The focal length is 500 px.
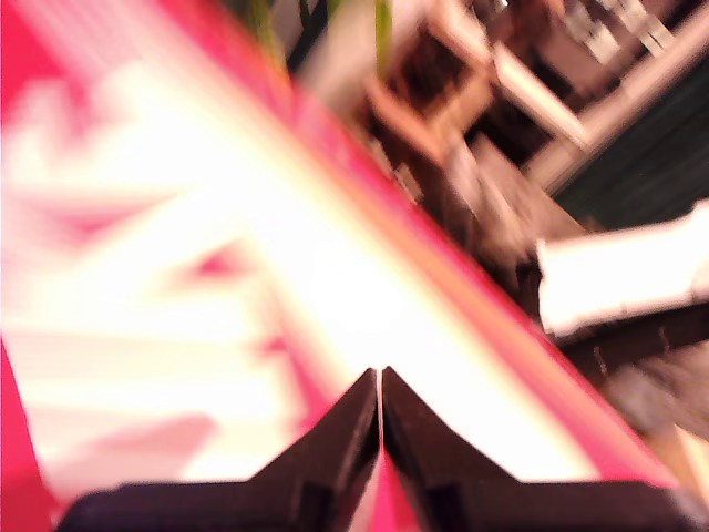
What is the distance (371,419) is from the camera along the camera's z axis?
0.106 m

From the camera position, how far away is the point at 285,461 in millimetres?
86

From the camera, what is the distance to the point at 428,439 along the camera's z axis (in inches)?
3.60

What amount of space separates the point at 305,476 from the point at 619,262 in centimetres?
51.1

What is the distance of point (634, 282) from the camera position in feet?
1.671

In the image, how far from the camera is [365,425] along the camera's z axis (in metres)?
0.100

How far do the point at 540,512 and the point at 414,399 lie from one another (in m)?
0.057

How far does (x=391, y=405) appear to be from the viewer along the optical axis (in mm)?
107

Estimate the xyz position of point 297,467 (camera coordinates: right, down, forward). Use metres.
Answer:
(-0.012, 0.032, 0.083)

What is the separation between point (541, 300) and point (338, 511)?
1.586ft

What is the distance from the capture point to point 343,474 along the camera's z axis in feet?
0.266

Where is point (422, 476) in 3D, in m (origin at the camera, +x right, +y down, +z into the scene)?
(0.009, 0.032, 0.080)

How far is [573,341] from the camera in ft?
2.078

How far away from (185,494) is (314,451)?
0.111ft

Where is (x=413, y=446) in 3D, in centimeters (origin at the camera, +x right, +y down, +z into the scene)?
(0.8, 3.0, 8.9)

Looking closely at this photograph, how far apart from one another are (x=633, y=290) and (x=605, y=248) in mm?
51

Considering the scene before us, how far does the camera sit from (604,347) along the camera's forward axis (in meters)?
0.626
